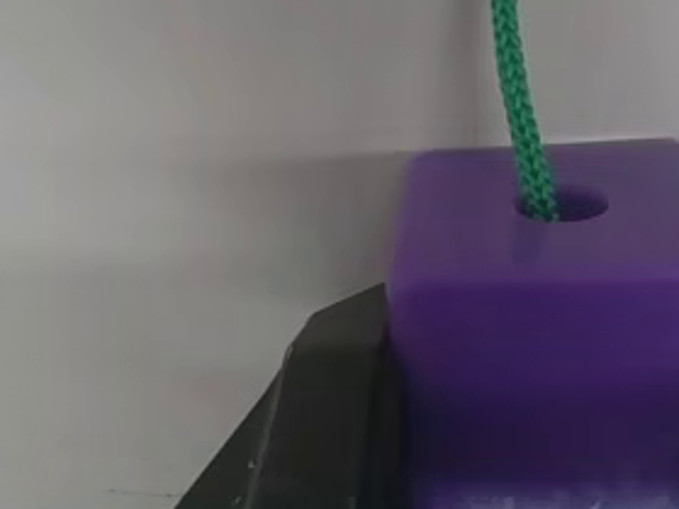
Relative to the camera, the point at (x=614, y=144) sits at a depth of 9.2 cm.
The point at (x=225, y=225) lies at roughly 10.5 cm from the camera.
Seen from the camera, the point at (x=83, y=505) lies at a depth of 12.3 cm.
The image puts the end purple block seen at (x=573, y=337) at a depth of 7.5 cm.
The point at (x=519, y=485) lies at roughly 8.2 cm from the camera.
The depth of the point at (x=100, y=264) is 10.9 cm.
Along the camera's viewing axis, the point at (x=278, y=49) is 9.6 cm out.
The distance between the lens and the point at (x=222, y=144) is 10.1 cm.
